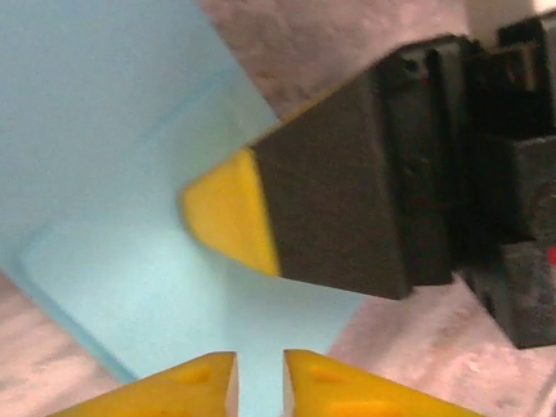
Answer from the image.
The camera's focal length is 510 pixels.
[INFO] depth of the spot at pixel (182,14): 15.9 cm
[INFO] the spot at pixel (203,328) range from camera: 16.6 cm
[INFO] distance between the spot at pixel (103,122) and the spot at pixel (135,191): 2.2 cm
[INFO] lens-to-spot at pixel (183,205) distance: 15.5 cm
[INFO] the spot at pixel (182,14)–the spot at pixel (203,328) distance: 10.2 cm
